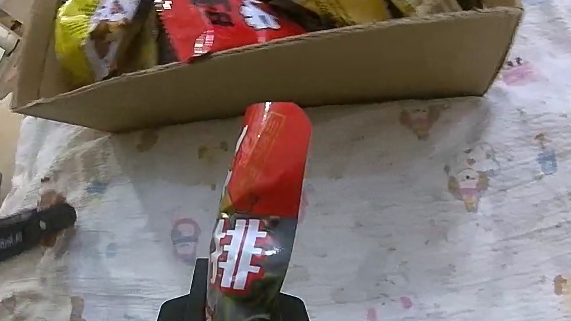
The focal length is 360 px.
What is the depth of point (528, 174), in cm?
12.2
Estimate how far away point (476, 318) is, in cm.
11.4
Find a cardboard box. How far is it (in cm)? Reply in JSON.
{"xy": [452, 53], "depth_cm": 11.3}
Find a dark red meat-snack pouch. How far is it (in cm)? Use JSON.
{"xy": [257, 220], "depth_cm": 7.8}
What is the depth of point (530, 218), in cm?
11.6
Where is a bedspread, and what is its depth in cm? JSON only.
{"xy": [524, 236], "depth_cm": 11.5}
